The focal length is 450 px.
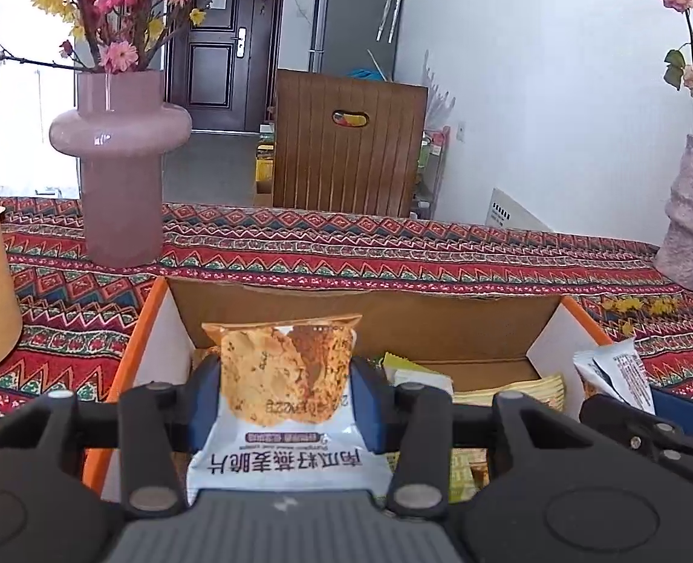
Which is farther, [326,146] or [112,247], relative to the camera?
[326,146]

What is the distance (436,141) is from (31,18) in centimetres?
240.9

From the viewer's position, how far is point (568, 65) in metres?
1.111

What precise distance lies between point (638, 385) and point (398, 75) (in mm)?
2937

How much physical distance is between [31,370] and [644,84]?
122.9cm

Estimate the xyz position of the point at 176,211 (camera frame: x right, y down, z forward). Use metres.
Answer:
(-0.230, -0.095, 0.577)

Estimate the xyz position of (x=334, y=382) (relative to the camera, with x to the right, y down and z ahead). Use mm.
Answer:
(-3, 31, 135)

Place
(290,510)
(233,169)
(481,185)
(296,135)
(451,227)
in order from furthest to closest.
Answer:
(233,169) > (481,185) > (296,135) > (451,227) > (290,510)

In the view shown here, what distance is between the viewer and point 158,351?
0.839 ft

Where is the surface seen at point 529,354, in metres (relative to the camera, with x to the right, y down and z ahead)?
(0.167, 0.066, 0.384)

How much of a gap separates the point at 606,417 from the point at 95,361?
33.1 cm

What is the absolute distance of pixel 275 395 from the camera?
0.130 metres

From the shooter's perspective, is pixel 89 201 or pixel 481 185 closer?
pixel 89 201

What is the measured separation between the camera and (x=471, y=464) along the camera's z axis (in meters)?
0.233

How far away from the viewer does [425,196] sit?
2.218 m

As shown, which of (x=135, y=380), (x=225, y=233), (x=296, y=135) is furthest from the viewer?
(x=296, y=135)

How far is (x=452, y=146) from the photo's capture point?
1.977m

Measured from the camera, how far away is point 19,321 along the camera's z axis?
303 mm

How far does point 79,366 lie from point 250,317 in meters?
0.138

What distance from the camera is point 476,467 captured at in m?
0.231

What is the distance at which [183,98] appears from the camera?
13.743ft

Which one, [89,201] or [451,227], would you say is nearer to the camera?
[89,201]

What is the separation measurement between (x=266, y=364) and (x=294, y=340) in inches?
0.46
